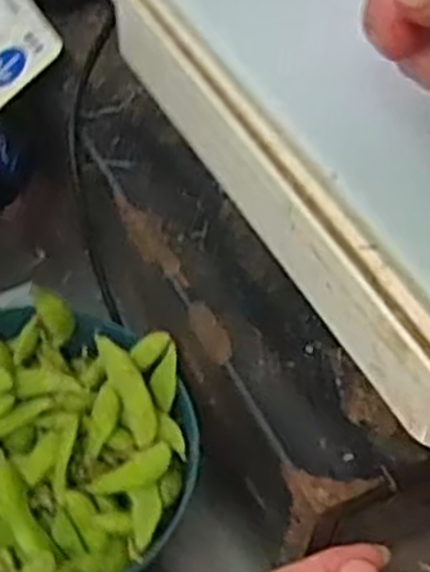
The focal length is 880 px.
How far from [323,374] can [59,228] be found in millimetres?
247

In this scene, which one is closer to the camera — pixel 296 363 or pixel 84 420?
pixel 296 363

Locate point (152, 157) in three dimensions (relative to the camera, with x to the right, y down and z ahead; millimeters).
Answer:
(-31, -62, 430)

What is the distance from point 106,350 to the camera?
1.319 ft

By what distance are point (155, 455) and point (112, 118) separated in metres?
0.173

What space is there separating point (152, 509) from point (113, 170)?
0.537 feet

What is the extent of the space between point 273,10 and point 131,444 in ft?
0.715

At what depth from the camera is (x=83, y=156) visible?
441 millimetres

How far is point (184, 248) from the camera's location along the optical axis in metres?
0.397

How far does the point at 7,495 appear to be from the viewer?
14.84 inches

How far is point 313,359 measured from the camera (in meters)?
0.363

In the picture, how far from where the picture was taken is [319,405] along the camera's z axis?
35.1 cm

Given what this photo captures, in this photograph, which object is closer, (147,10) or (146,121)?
(147,10)

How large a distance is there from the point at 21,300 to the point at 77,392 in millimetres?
114

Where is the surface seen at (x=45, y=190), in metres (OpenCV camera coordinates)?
(-0.107, -0.060, 0.553)

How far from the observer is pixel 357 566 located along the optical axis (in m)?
0.319

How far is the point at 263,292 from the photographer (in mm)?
387

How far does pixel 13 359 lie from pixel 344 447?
0.174m

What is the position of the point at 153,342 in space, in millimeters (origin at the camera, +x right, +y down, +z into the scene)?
(-28, 26, 405)

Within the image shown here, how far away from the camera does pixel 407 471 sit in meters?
0.342
